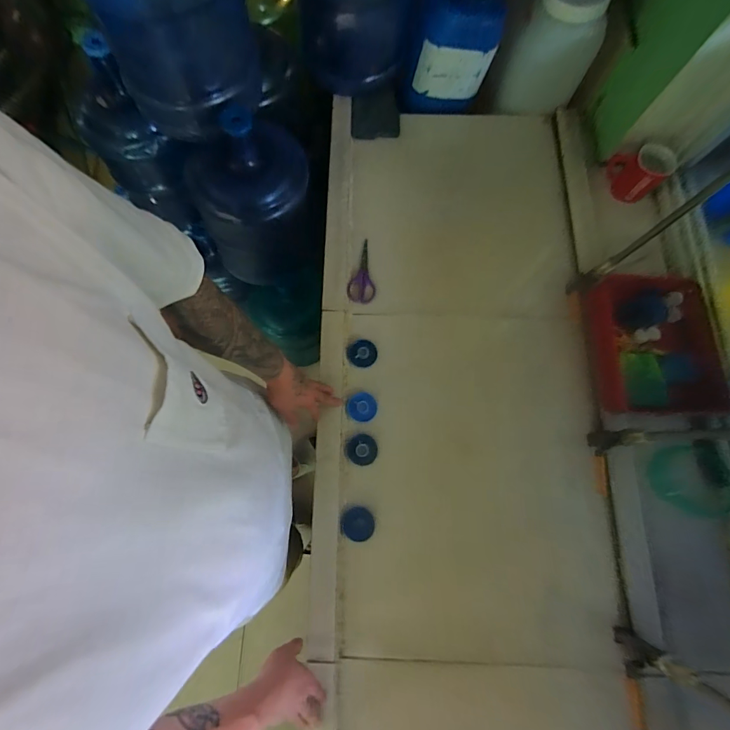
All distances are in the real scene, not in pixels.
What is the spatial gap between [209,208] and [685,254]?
0.994 meters

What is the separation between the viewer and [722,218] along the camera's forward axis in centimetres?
82.4

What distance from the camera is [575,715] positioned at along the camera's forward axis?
647 mm

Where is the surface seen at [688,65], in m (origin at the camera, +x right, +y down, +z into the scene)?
(0.608, -0.571, 0.754)

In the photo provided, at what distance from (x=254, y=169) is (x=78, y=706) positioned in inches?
32.22

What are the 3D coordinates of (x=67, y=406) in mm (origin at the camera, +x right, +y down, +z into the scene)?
(-141, 19, 174)

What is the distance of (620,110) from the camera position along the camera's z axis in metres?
0.884

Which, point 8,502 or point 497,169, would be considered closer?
point 8,502

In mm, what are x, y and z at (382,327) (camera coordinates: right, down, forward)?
(32, -80, 799)

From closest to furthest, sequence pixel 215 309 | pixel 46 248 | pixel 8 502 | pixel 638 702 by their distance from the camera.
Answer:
pixel 8 502, pixel 46 248, pixel 215 309, pixel 638 702

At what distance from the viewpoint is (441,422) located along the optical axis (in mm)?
800

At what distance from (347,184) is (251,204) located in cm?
22.0

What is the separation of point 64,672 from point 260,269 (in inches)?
35.79

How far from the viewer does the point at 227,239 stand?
34.01 inches

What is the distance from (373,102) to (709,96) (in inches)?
25.88

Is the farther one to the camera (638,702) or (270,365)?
(638,702)

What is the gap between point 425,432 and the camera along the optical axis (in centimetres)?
79.4

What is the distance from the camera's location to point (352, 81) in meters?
0.840

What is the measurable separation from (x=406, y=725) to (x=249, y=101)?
1137mm

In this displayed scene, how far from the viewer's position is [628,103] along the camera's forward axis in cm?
86.7

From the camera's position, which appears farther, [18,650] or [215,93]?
[215,93]

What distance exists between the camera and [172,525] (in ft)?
0.805

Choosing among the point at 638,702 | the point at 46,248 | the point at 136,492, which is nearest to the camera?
the point at 46,248
